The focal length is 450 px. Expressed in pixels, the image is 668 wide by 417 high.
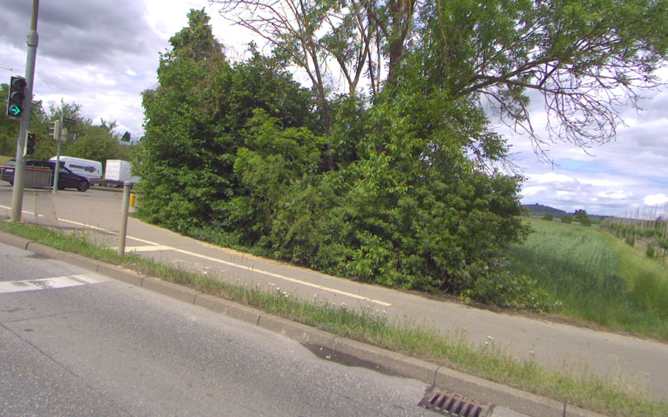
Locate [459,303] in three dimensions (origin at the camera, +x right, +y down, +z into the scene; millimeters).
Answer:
(2621, 1910, 9721)

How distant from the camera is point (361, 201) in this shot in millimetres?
10387

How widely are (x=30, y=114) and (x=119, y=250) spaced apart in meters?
3.60

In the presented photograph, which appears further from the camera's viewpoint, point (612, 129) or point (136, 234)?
point (136, 234)

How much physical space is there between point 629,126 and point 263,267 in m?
7.98

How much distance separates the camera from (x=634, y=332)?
9.60m

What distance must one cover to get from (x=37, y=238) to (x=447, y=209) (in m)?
8.33

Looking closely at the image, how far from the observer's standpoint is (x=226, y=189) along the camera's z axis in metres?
13.1

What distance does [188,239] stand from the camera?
1250 centimetres

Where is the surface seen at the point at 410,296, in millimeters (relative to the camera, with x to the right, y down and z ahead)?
(1595, 1767, 9638)

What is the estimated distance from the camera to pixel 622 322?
9.94 m

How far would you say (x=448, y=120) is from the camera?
1232cm

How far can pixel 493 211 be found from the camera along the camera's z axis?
11.2 m

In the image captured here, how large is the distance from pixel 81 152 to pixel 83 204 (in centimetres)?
3104

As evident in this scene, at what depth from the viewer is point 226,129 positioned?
1429 cm

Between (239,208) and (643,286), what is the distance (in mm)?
13221

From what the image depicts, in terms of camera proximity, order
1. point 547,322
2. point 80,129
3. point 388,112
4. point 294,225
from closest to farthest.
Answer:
point 547,322
point 294,225
point 388,112
point 80,129

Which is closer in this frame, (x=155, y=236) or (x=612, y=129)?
(x=612, y=129)

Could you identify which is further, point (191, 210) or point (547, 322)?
point (191, 210)

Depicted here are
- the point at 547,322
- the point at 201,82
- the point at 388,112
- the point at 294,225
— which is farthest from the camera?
the point at 201,82

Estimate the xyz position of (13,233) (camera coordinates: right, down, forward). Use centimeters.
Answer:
(-587, 43, 788)

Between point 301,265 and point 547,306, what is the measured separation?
18.2ft

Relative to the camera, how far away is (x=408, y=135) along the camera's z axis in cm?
1051
